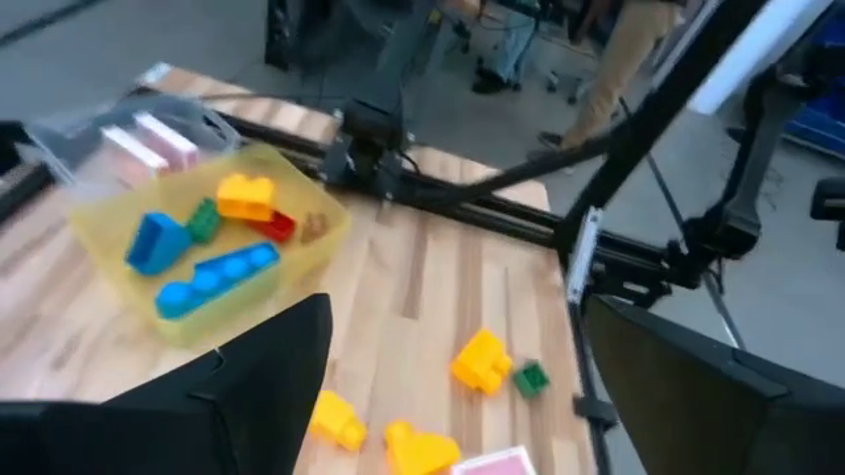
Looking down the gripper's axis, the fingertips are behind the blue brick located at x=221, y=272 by 325 mm.
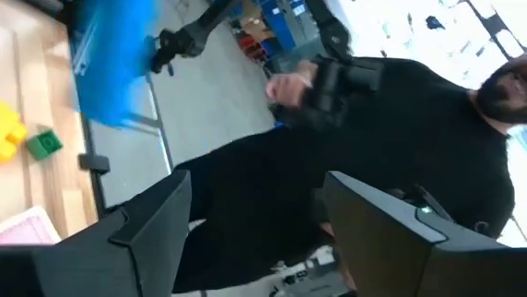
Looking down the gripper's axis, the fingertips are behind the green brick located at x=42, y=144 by 278 mm.
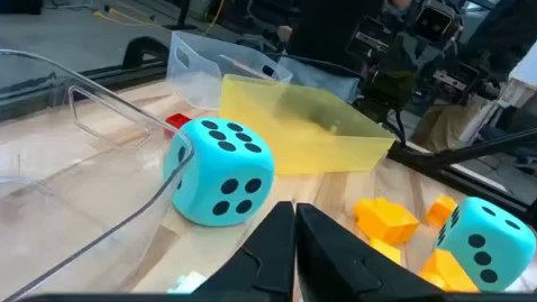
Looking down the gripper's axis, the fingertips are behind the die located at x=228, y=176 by 196 mm.
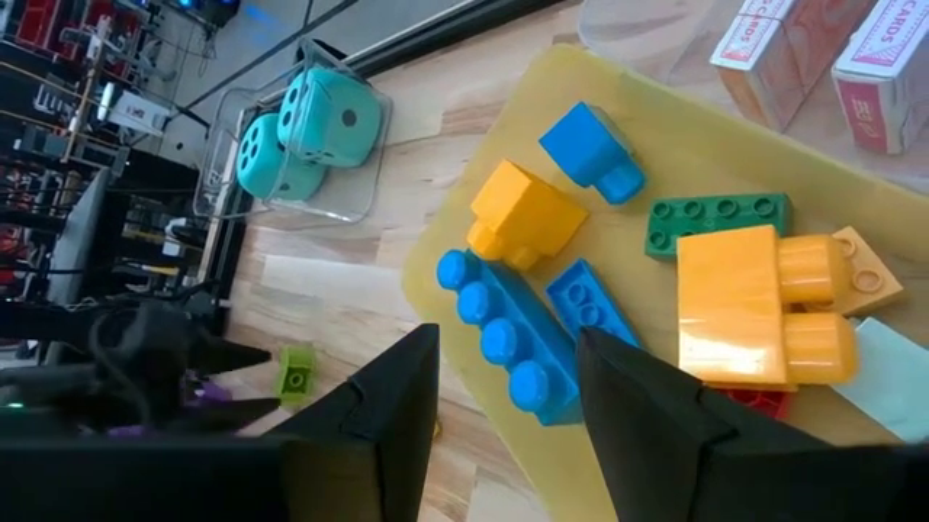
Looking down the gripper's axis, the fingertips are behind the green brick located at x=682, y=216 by 144 mm.
